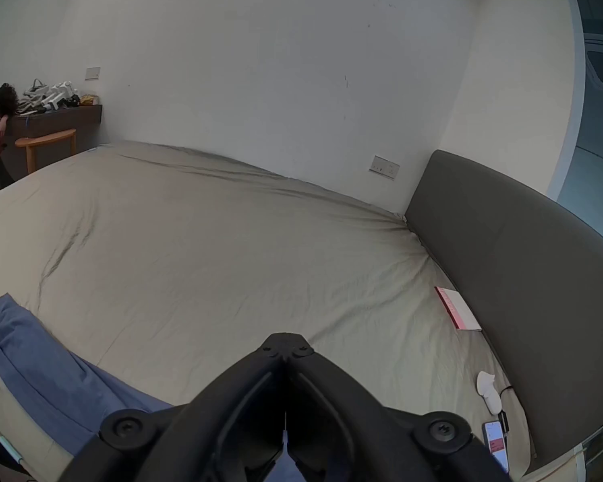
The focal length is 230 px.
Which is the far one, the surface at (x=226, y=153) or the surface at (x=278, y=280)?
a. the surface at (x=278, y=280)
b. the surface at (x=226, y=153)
b.
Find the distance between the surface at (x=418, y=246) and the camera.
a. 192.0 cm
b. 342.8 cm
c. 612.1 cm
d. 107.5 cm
d.
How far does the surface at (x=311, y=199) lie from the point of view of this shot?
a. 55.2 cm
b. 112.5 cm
b.
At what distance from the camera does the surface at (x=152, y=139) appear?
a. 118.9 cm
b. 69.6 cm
a.
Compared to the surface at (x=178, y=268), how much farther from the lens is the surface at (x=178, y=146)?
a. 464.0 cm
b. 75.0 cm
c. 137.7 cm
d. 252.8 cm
b.
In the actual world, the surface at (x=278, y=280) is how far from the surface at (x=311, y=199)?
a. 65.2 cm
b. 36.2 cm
a.
